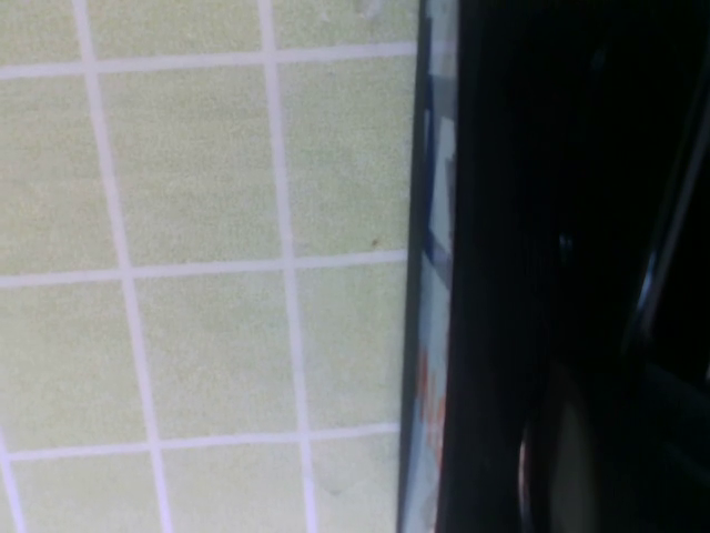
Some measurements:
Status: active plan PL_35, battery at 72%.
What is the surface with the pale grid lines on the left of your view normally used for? Covering a surface, such as a table or floor.
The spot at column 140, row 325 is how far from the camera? 16.7 centimeters.
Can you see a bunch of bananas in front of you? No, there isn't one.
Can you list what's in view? A pale green surface with a whitish grid, a thin strip with blue and orange marks, and a large dark object.
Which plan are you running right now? I'm running plan PL_35.
